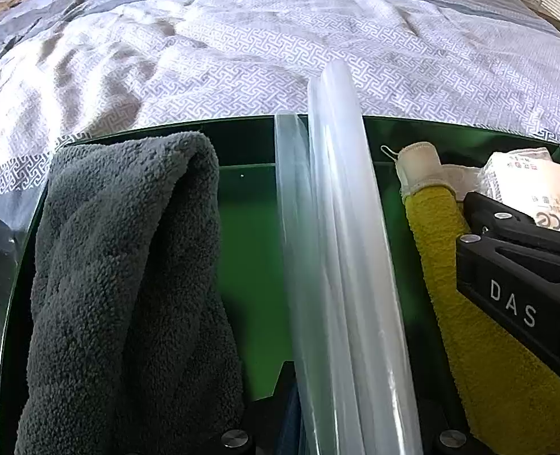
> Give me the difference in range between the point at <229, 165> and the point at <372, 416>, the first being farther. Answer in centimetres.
11.9 centimeters.
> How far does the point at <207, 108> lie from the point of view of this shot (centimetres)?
21.8 centimeters.
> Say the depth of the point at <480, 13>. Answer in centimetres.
41.2 centimeters.
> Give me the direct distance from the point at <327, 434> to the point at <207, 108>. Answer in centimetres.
20.1 centimeters.
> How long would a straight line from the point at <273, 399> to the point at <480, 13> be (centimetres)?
59.6 centimeters.
